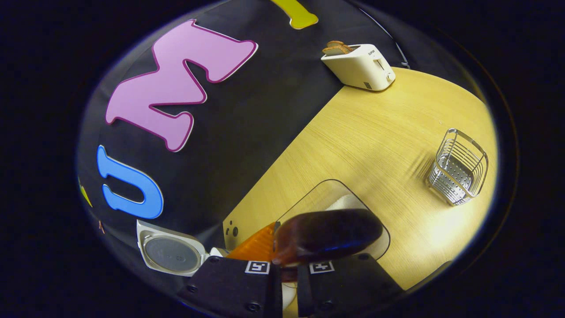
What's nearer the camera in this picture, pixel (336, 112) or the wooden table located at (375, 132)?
Looks like the wooden table located at (375, 132).
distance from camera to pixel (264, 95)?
34.9 cm, roughly.
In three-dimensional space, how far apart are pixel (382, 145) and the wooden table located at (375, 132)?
roughly 4.8 cm
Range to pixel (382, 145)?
Somewhere near 27.2 cm.
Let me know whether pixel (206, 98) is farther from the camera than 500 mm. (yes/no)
No.
